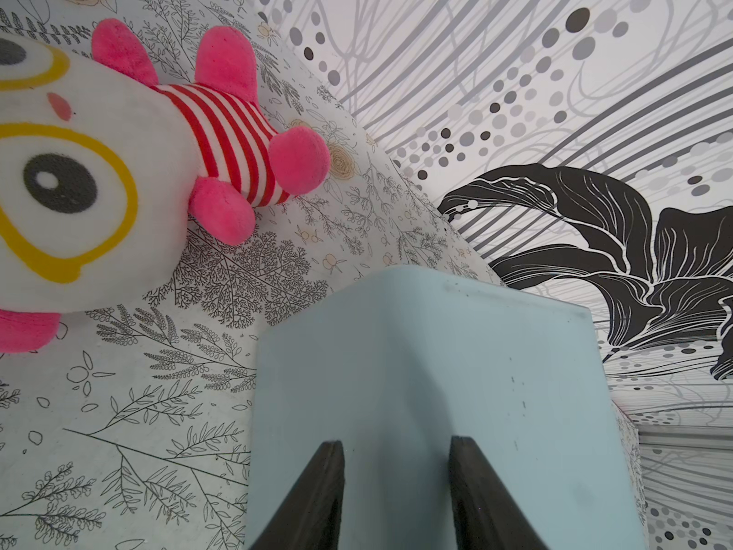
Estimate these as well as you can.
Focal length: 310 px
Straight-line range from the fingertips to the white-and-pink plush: 16.6 centimeters.
